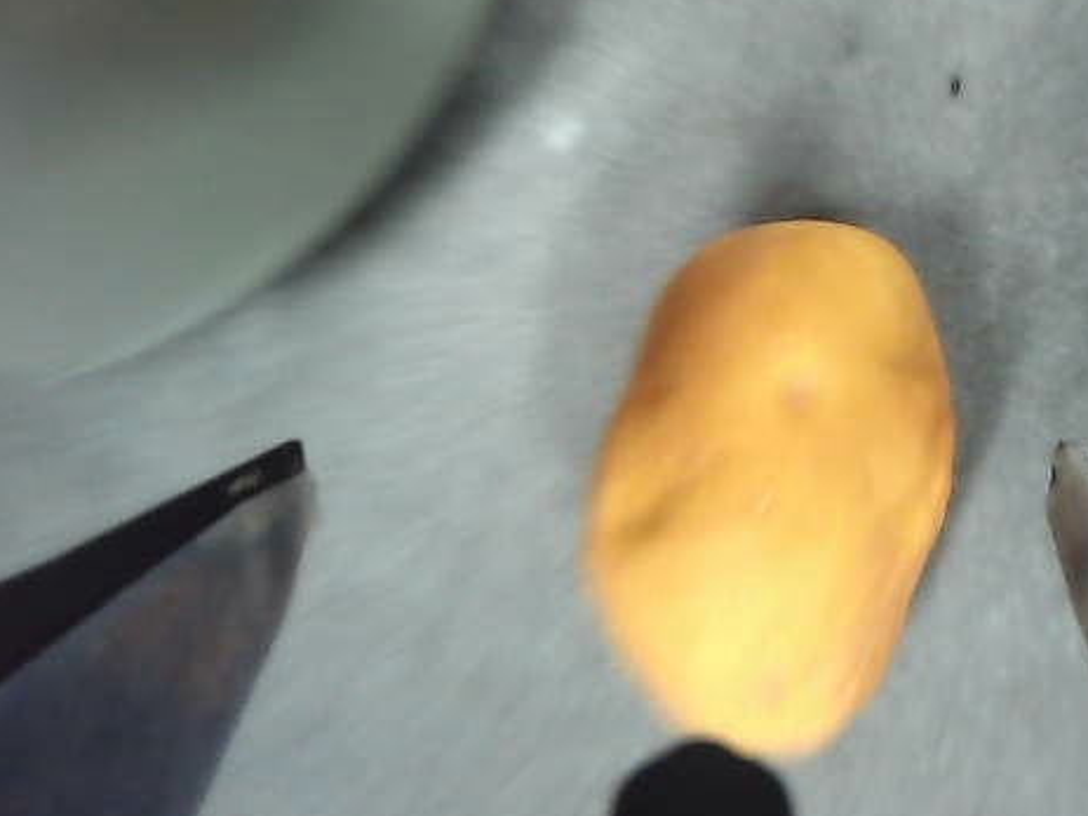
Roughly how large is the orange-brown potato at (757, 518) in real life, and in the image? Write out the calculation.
Actual span ≈ 9.0 cm
Endpoints: (678, 725), (868, 231)
Apparent span = √((868 − 678)² + (725 − 231)²) = 529 px
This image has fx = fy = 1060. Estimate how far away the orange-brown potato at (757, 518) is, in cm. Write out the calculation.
Distance = focal length × actual span ÷ apparent span = 1060 × 9.0 ÷ 529 = 18.0 cm
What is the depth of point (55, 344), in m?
0.193
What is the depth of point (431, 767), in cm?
23.1
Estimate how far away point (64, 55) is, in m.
0.135
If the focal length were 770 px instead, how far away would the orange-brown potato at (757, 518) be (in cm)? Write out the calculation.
Distance = focal length × actual span ÷ apparent span = 770 × 9.0 ÷ 529 = 13.1 cm
